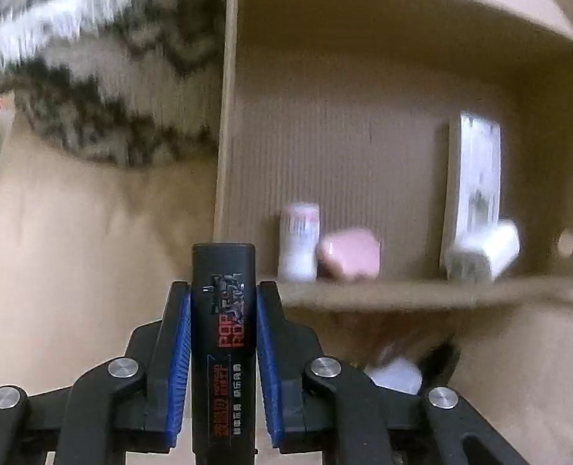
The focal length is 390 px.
Is pixel (189, 325) nearer to the camera than pixel (274, 190), or the other way round?
Pixel (189, 325).

Which one's nearer, pixel (85, 220) or pixel (53, 361)?
Pixel (53, 361).

Compute the depth of pixel (125, 325) in camera coordinates. I need it in millimetres. Roughly is fine.
238 millimetres.

Please report the distance between the lens and pixel (427, 187). I need it in millimetres. Roughly is fine.
297 millimetres.

Pixel (371, 160) — depth (millimetres)? Roughly is fine.
291 millimetres.

In three-dimensional space, how far apart are pixel (371, 160) and pixel (53, 361) (millimetres)? Roughly is fine.
271 millimetres.

